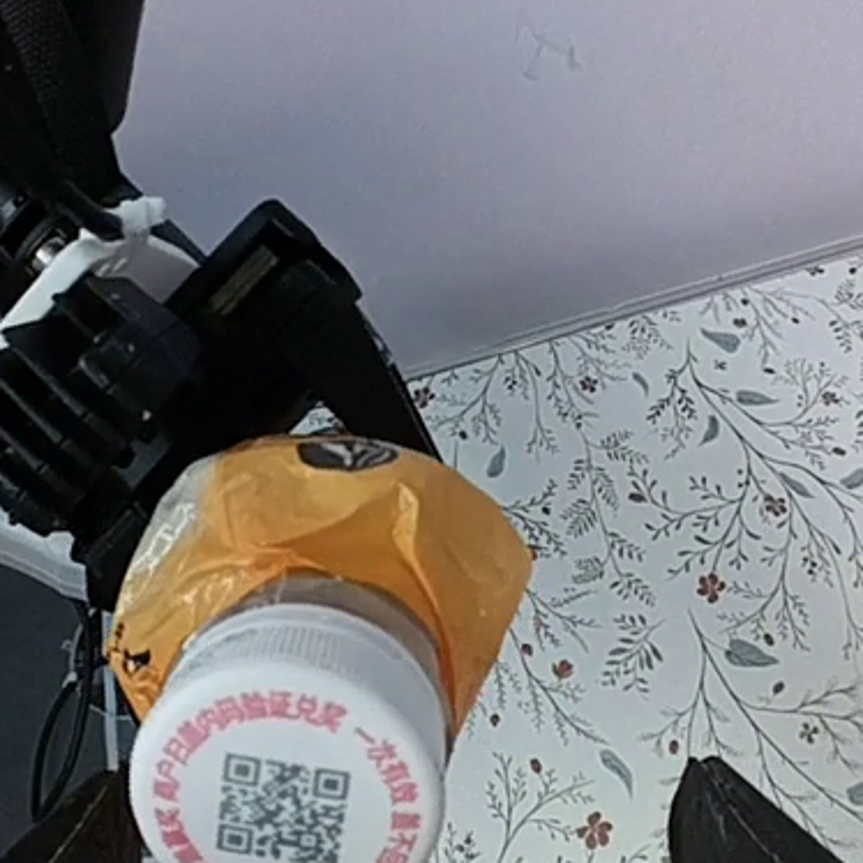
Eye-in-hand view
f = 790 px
**Question:** If the left and right halves of the photo were swapped, would the white cap seen at 291,741 end up in the left half?
(A) yes
(B) no
**Answer:** (B) no

**Question:** If the picture stays fixed, which way must the frame move to put the white cap seen at 291,741 in the centre, left or right?
(A) right
(B) left
**Answer:** (B) left

